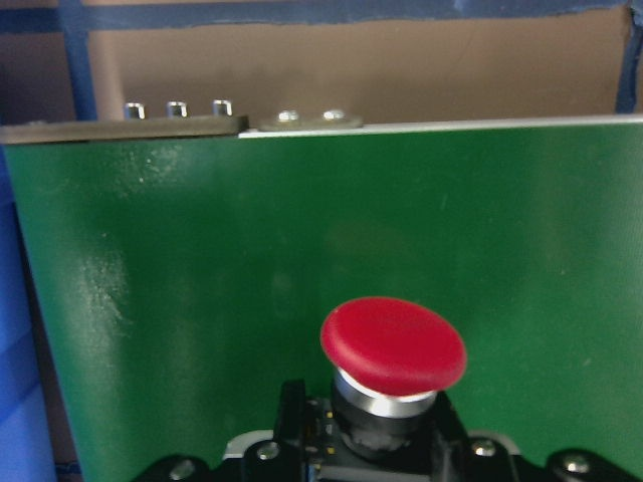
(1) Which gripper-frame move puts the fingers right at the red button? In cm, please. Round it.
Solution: Right 1 centimetre; up 3 centimetres; back 3 centimetres
